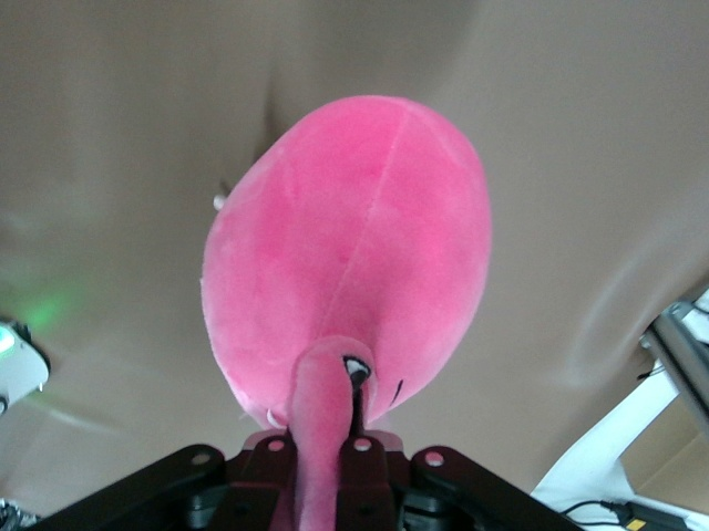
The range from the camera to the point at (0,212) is 65.1 cm.
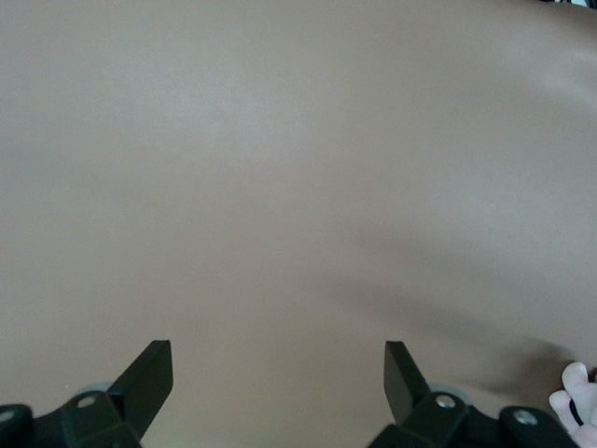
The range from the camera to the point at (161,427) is 64.6 cm.
